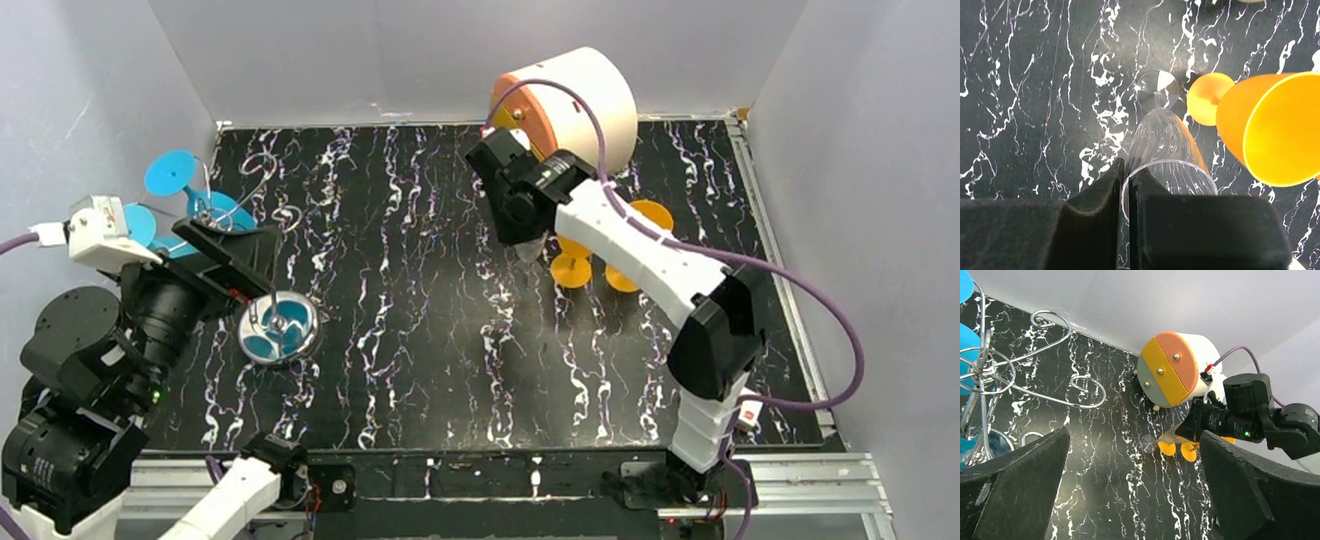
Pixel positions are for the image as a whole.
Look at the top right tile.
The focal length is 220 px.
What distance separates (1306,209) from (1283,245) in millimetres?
459

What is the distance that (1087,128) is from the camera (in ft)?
1.030

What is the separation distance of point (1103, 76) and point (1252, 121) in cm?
19.0

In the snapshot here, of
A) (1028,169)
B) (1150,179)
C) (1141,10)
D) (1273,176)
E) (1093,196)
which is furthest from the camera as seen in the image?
(1028,169)

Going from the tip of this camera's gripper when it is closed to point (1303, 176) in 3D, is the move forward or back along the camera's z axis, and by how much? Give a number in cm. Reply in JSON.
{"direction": "forward", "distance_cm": 2.0}

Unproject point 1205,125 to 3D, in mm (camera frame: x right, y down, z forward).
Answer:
(94, -17, 321)

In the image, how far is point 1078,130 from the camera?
1.030 feet

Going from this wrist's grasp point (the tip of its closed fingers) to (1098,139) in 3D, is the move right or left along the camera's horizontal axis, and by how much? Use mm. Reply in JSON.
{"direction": "left", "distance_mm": 53}

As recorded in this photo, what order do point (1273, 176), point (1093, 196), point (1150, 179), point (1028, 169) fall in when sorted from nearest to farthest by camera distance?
point (1093, 196) < point (1150, 179) < point (1273, 176) < point (1028, 169)

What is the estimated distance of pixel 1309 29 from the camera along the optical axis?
0.292m

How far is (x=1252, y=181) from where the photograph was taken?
35.8 centimetres

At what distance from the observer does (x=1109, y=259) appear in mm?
73

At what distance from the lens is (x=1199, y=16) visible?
0.279m

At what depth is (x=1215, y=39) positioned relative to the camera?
0.946ft

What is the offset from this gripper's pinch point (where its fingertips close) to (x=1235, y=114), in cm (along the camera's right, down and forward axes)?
(8.2, -3.4, 2.2)

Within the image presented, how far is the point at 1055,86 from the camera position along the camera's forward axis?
294 millimetres

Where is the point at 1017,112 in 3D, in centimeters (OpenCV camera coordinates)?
(-16.8, -3.3, 30.1)

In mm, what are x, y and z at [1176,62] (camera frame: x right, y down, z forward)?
(48, -99, 294)

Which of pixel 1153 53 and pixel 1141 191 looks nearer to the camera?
pixel 1141 191

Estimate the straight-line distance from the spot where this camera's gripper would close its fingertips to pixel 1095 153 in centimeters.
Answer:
18.6

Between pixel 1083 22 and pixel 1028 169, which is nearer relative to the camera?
pixel 1083 22

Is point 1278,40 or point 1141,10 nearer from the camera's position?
point 1141,10

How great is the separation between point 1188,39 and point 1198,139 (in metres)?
0.140

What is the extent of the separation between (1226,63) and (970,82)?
1.120ft

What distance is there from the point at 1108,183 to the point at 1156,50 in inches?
9.29

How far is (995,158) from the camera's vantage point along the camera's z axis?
0.319m

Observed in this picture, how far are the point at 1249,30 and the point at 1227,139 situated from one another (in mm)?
188
